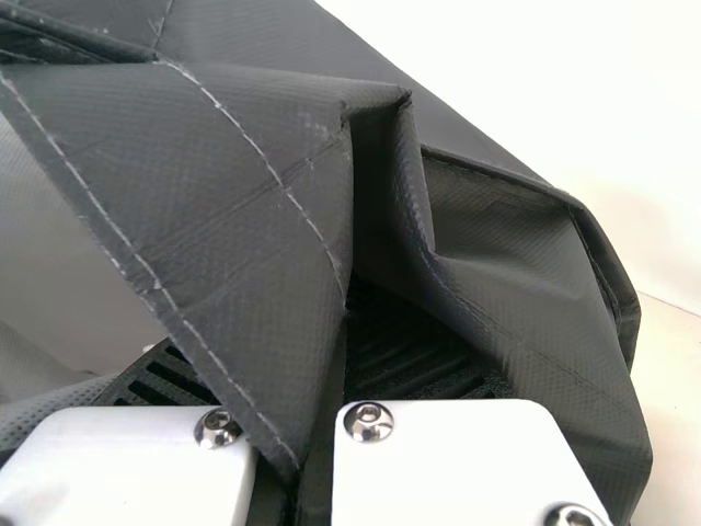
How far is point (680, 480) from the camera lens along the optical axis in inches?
9.74

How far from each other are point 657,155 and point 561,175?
65mm

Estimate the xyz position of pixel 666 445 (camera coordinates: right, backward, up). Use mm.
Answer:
(192, -260, -112)

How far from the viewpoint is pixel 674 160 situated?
0.750 feet

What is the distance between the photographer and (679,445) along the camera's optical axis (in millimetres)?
257

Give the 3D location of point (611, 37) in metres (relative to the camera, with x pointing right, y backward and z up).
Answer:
(0.131, -0.214, 0.113)

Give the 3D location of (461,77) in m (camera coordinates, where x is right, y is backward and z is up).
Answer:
(0.077, -0.298, 0.129)

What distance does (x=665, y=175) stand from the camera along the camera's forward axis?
0.236m

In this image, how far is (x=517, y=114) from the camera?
0.931ft

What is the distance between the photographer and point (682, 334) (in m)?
0.291

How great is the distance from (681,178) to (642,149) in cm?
2.5

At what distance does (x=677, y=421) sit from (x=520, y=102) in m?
0.223

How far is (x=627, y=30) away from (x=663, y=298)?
0.634 feet

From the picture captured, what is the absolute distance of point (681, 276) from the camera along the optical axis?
278mm

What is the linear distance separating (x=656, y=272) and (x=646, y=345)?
2.04 inches

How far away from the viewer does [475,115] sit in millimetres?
313

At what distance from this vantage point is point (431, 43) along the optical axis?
0.299m
